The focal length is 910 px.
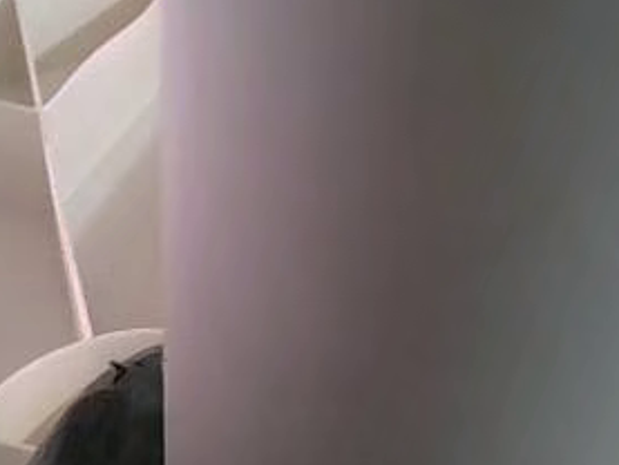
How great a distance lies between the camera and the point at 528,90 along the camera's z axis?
4.7 cm

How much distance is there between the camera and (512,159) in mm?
48

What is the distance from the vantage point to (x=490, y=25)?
4.6 centimetres

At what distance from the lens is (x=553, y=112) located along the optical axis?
0.047 meters

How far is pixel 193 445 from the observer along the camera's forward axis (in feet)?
0.184

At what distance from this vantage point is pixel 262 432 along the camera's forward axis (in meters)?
0.052

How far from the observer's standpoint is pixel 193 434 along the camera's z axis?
0.183 feet
